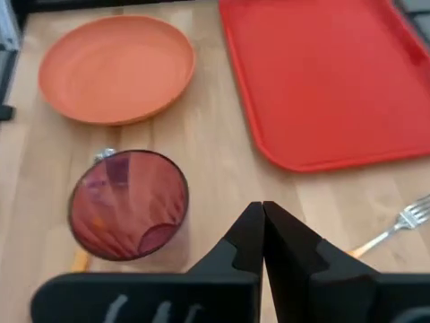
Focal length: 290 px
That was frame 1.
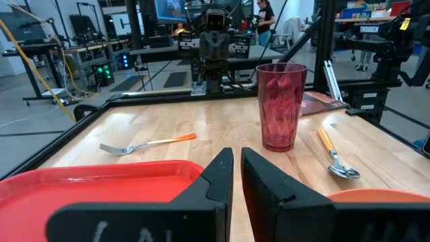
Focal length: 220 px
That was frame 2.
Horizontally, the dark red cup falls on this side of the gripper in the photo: right
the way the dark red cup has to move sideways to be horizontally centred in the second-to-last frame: right.
